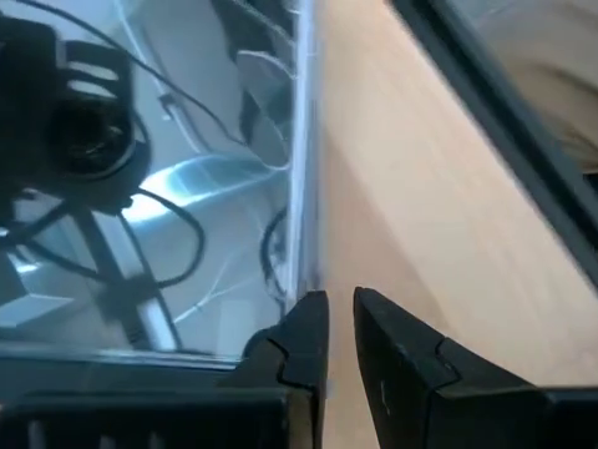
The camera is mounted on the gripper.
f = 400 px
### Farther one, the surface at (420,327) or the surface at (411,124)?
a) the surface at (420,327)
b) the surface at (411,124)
b)

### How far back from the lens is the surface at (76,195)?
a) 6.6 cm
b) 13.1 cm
b)

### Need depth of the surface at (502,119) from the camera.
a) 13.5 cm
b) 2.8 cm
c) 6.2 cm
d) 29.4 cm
a)

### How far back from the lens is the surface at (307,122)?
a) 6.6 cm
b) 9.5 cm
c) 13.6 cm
c)

